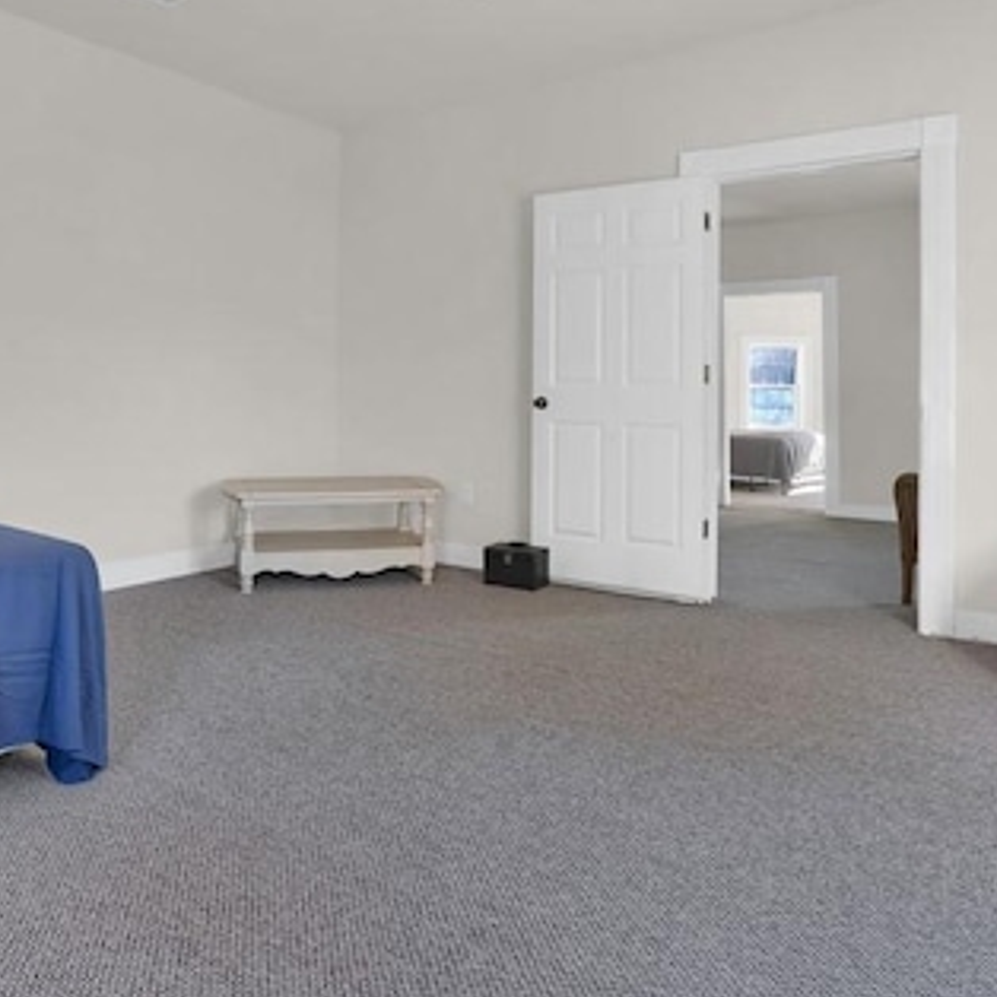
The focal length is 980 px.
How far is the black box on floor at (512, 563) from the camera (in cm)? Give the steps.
Endpoints: (482, 566), (549, 566)
Real size ≈ 33.9 cm
Size in the image = 549 - 482 = 67 px
Depth = focal length × real size / size in the image = 980 × 33.9 / 67 = 495.9 cm
